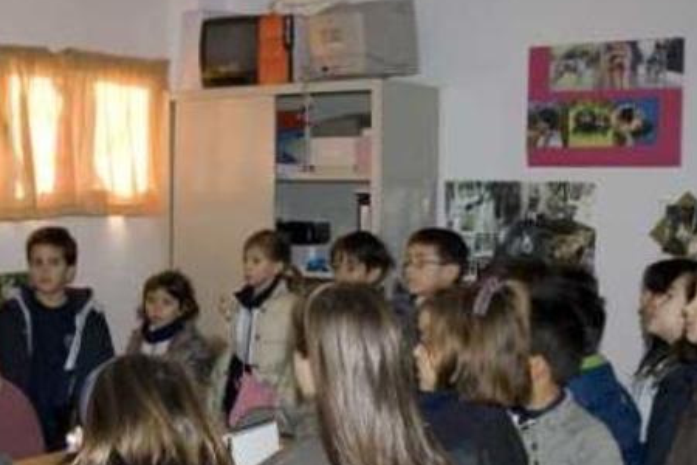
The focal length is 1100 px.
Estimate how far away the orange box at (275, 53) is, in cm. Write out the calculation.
Edges: (275, 13), (274, 85)
Physical size ≈ 33.6 cm
Size in pixels = √((275 − 274)² + (85 − 13)²) = 72 px
Distance from the camera = focal length × physical size ÷ size in pixels = 1100 × 33.6 ÷ 72 = 513.3 cm
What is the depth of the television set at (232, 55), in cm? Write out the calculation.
Edges: (229, 15), (229, 86)
Physical size ≈ 34.3 cm
Size in pixels = 86 − 15 = 71 px
Distance from the camera = focal length × physical size ÷ size in pixels = 1100 × 34.3 ÷ 71 = 531.4 cm
